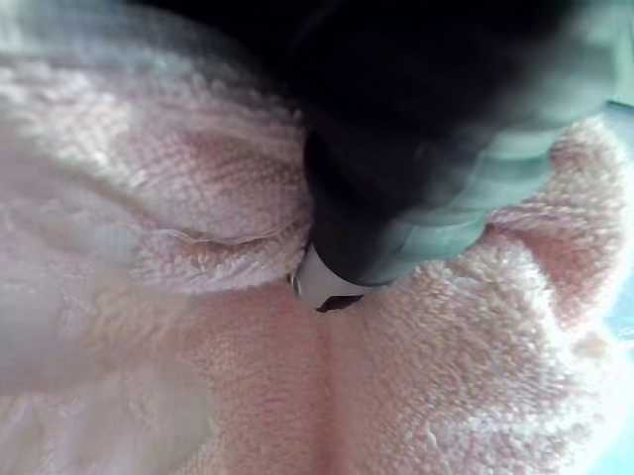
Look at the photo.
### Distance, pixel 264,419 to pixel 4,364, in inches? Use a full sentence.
The estimated distance from pixel 4,364 to pixel 264,419 is 3.4 inches.

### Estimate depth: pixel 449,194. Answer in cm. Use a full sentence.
Pixel 449,194 appears at a camera distance of 7.4 centimetres.

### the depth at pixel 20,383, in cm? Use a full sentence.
The range from the camera to pixel 20,383 is 12.3 centimetres.

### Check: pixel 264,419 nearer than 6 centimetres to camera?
nope

